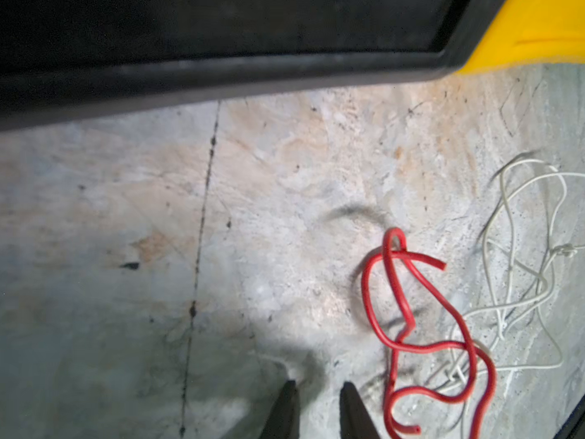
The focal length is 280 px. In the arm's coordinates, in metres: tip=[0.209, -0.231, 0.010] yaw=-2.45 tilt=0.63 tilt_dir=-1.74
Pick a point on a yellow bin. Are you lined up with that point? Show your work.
Yellow bin: pixel (561, 19)
Where the gripper would land, going straight down: (306, 385)
Gap right in the image ≈ 0.078 m
Gap up in the image ≈ 0.118 m
Image right, in the arm's axes = (cos(yaw), sin(yaw)) = (cos(-2.45), sin(-2.45)) = (-0.770, -0.638)
Image up, in the arm's axes = (-sin(yaw), cos(yaw)) = (0.638, -0.770)
Move = gap right × image right + gap up × image up = 0.078 × (-0.770, -0.638) + 0.118 × (0.638, -0.770) = (0.015, -0.141) m
Goal = tip + move = (0.209, -0.231) + (0.015, -0.141) = (0.224, -0.372) m
Length of the move = √(0.015² + (-0.141)²) = 0.142 m
Lined up (within 0.02 m)? 0.142 ≥ 0.02, so no
